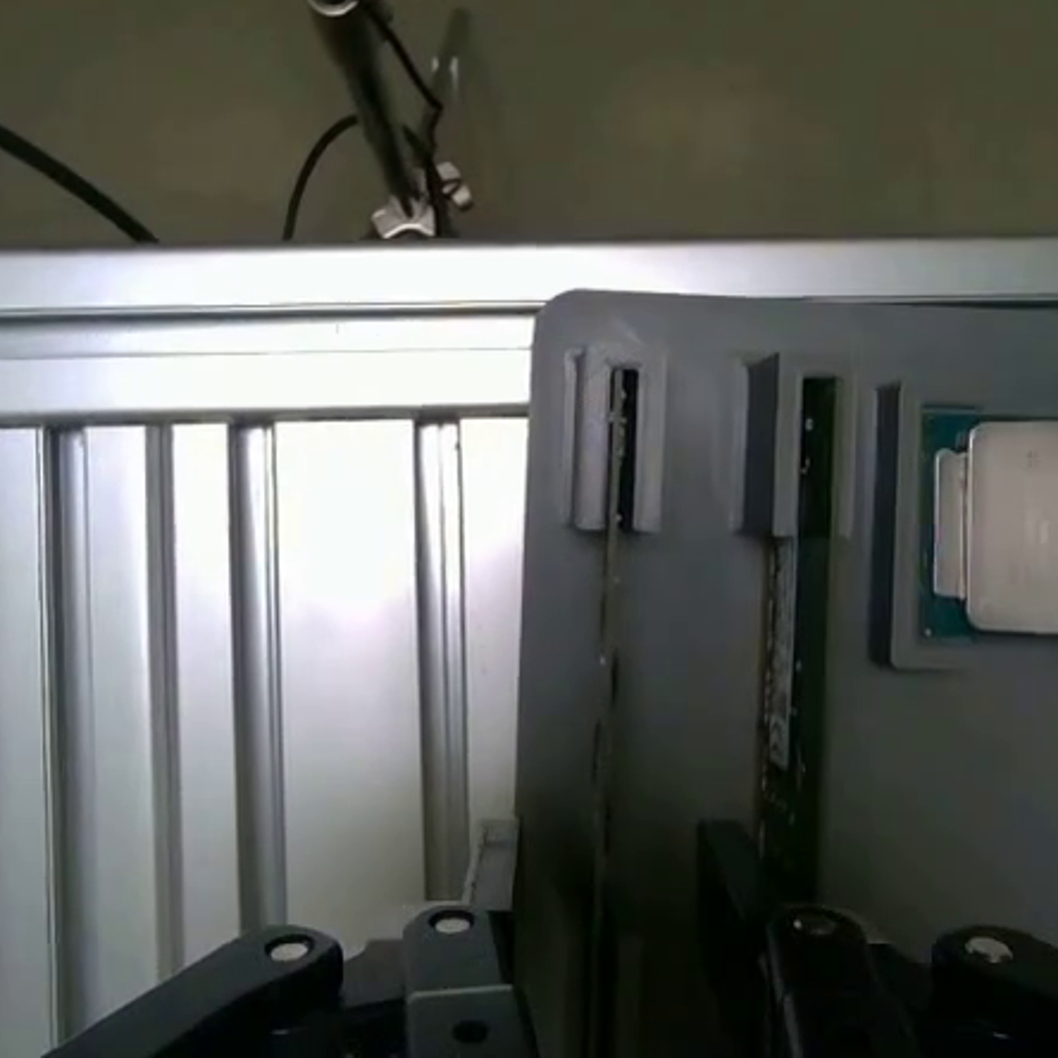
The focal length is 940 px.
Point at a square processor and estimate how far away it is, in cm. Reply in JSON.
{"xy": [1052, 511], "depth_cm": 18.5}
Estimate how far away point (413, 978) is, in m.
0.089
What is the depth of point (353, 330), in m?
0.203
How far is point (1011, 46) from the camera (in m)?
1.064
